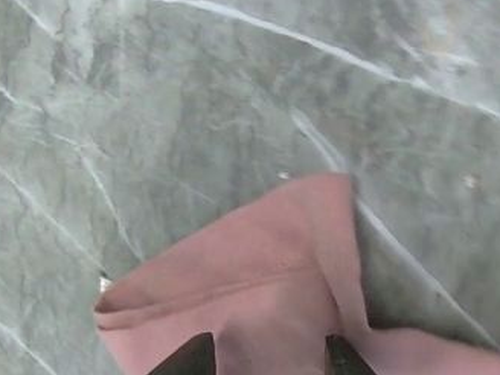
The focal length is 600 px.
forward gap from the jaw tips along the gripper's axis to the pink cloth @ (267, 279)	17 mm.
